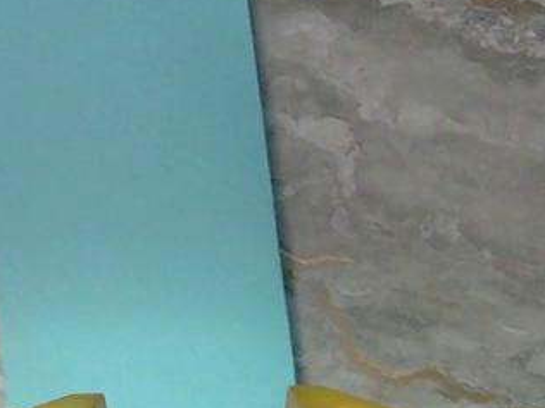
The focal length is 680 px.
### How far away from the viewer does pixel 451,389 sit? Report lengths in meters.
0.132

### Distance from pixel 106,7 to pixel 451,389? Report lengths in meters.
0.121

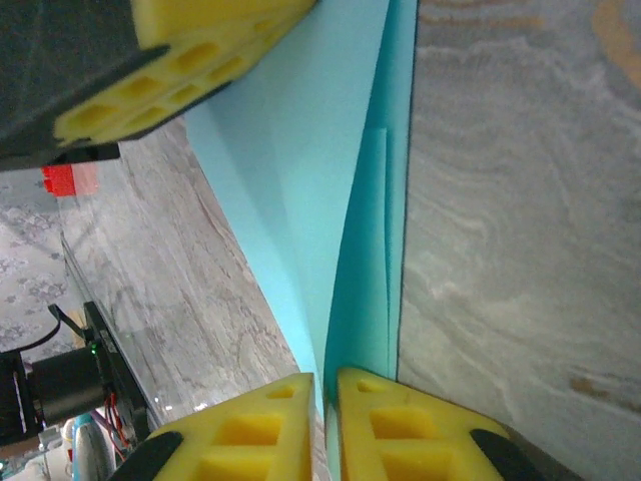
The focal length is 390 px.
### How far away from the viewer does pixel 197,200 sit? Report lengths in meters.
0.155

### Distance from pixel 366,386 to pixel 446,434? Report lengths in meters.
0.021

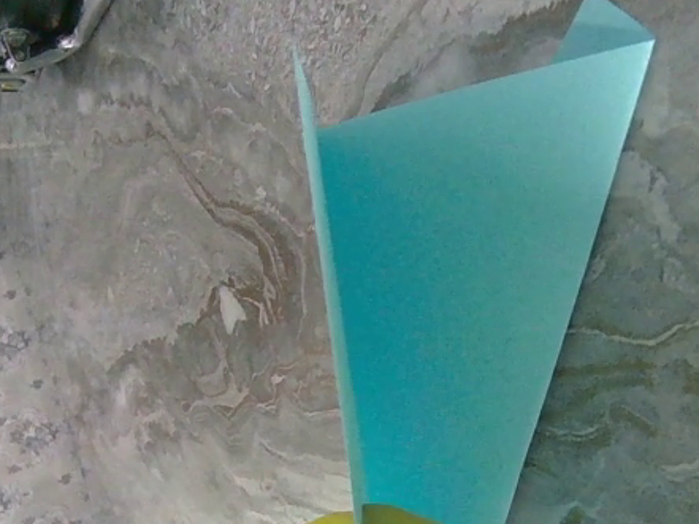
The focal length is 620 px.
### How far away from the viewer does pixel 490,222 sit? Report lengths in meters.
0.116

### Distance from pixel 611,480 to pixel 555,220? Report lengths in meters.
0.049

